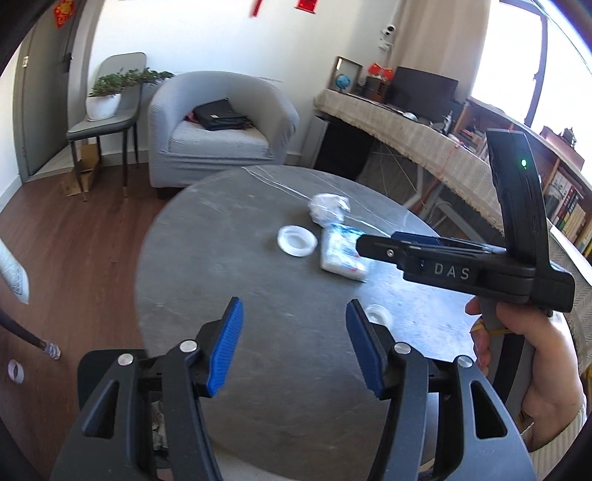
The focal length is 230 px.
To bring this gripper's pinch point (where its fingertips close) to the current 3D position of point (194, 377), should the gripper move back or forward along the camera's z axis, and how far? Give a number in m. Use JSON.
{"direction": "back", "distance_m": 0.069}

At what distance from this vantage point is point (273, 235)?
0.257 m

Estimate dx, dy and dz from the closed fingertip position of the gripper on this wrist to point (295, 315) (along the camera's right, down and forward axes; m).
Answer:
(0.002, 0.024, 0.055)

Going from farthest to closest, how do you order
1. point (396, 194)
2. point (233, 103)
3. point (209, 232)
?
1. point (396, 194)
2. point (233, 103)
3. point (209, 232)

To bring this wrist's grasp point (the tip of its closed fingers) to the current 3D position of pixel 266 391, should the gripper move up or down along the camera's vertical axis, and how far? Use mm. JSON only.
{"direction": "down", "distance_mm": 65}

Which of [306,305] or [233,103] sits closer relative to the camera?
[306,305]

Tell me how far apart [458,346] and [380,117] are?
1182mm

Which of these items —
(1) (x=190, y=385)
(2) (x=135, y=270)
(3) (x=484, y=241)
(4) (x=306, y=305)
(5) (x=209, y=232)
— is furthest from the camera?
(3) (x=484, y=241)

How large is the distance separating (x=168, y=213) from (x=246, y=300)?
145 millimetres

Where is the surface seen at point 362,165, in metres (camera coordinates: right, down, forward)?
(0.547, -0.636, 1.674)

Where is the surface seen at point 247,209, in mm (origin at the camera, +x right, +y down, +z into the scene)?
(-58, -45, 281)

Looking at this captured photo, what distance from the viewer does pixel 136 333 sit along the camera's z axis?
548mm

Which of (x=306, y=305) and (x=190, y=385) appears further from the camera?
(x=306, y=305)

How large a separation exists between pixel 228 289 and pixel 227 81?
1429 millimetres

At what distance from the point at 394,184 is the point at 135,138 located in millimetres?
1810

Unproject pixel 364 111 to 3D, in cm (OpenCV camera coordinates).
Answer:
(40.8, -77.4, 111.3)

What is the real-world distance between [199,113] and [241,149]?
40.6cm

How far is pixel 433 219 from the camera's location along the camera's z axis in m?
1.099

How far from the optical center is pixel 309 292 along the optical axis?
20.9 centimetres

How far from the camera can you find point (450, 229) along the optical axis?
1005mm

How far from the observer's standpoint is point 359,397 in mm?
140

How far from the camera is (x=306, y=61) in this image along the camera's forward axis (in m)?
1.225

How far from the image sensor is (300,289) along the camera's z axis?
8.19 inches

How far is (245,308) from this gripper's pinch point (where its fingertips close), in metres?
0.064

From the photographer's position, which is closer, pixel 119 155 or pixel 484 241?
pixel 484 241

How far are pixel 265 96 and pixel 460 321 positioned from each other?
129.4cm

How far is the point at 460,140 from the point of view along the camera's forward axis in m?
0.843
